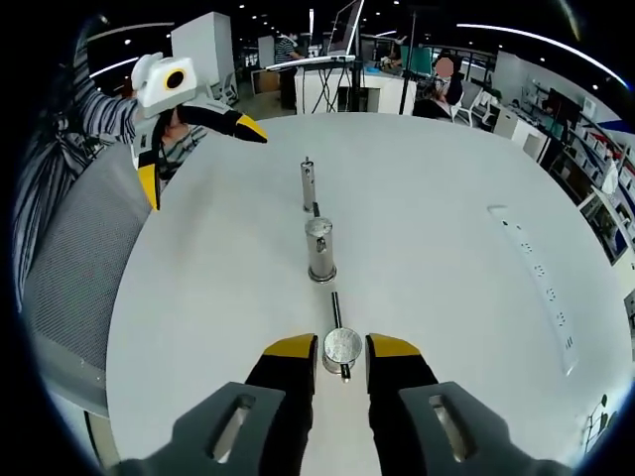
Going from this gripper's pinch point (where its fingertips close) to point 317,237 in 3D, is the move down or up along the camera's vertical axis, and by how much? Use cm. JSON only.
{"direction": "up", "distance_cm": 6.6}

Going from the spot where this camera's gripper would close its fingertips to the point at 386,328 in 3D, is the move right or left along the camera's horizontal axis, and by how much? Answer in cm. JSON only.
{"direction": "right", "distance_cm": 4.4}

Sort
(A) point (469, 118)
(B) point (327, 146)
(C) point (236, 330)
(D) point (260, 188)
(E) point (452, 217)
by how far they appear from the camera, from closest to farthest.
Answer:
(C) point (236, 330), (E) point (452, 217), (D) point (260, 188), (B) point (327, 146), (A) point (469, 118)

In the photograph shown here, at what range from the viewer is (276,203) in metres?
0.263

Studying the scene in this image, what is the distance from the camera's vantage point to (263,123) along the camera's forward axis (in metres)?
0.477

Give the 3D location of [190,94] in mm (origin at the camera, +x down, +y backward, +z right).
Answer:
(-182, -165, -171)

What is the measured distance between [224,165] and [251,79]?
518.9 centimetres

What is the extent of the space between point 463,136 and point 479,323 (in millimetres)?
589

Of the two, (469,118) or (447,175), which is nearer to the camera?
(447,175)

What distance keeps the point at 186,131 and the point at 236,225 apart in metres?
0.163

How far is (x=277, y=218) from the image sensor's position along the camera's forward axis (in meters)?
0.246

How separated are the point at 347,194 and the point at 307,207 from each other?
6.1 centimetres

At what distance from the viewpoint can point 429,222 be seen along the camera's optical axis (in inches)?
9.66

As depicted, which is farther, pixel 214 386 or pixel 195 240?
pixel 195 240

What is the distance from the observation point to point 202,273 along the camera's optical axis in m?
0.196

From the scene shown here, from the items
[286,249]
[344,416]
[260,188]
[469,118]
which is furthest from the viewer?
[469,118]

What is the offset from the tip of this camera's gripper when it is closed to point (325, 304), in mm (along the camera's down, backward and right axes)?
(-7, -54, -8)

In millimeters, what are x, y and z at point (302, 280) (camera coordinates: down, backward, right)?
(35, -195, -26)

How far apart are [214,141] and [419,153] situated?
476 millimetres

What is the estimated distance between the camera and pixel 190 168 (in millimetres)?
343

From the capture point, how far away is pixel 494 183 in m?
0.325

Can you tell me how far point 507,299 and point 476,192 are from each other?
204mm

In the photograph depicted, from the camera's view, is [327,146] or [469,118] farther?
[469,118]

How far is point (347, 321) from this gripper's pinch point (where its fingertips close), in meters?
0.046

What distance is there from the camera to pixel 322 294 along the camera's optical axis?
187mm

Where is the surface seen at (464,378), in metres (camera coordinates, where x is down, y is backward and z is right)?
(0.120, -0.129, 0.119)

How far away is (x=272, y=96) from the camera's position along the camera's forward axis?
3.799 m
